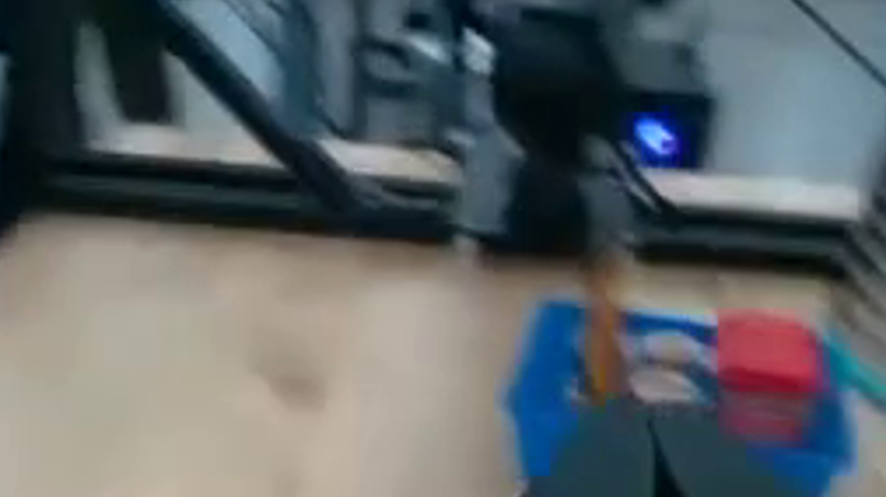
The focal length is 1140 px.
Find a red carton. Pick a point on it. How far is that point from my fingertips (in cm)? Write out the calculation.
Where the fingertips would meet: pixel (655, 456), depth ≈ 10.9 cm
Red carton: pixel (765, 341), depth ≈ 51.5 cm
Ahead = object depth - fingertip depth = 51.5 - 10.9 = 40.6 cm
Right of the fingertips ≈ 8.9 cm
Down from the fingertips ≈ 1.7 cm
Total distance = √(ahead² + right² + down²) = √(40.6² + 8.9² + 1.7²) = 41.6 cm
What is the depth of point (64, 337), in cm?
62.5
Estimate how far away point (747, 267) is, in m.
0.792
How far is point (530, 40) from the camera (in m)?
0.722
